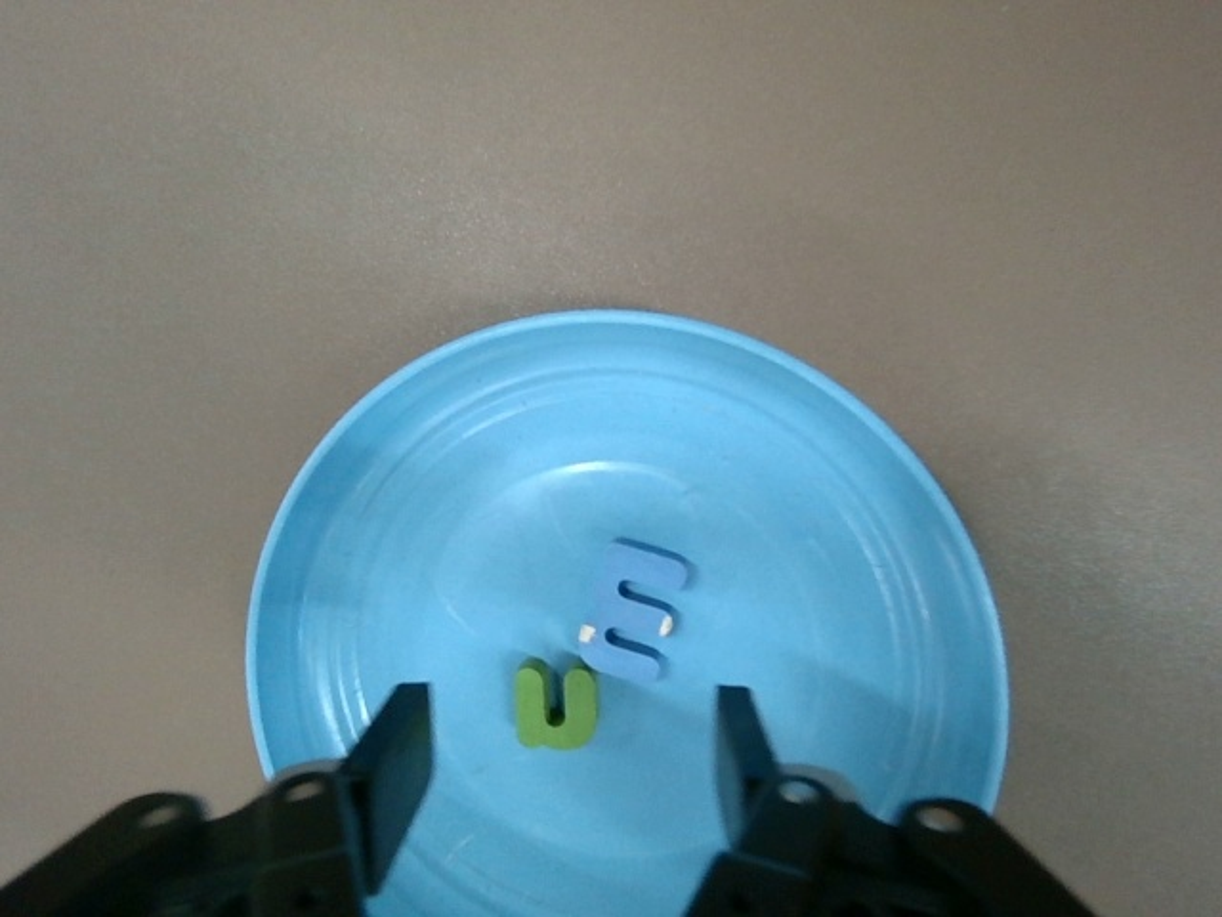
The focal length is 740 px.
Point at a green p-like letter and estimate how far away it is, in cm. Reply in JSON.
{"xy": [562, 726], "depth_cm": 21.0}
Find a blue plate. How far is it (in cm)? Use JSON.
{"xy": [440, 539], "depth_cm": 21.2}
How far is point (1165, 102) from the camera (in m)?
0.181
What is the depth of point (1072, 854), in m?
0.204
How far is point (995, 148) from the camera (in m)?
0.187
